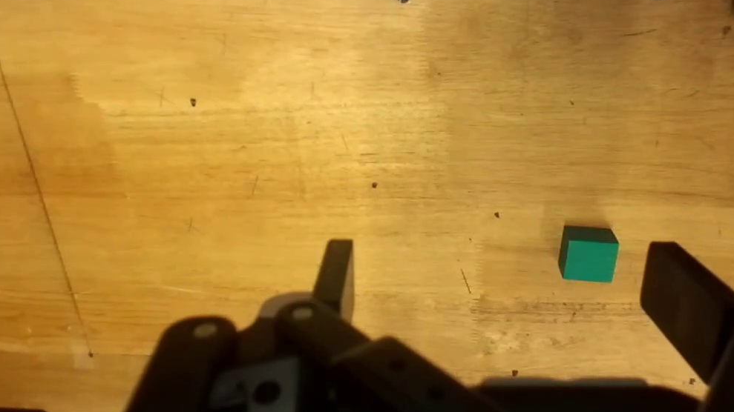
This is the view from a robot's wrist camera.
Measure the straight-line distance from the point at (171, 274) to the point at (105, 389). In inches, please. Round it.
6 inches
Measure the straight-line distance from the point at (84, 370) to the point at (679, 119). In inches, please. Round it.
21 inches
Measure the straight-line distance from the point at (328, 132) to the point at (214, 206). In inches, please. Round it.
4 inches
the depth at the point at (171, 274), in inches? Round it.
Roughly 18 inches from the viewpoint.
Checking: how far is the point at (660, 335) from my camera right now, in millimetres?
The point at (660, 335) sits about 414 millimetres away.
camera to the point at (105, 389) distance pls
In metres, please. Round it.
The camera is 0.53 metres from the point at (105, 389).
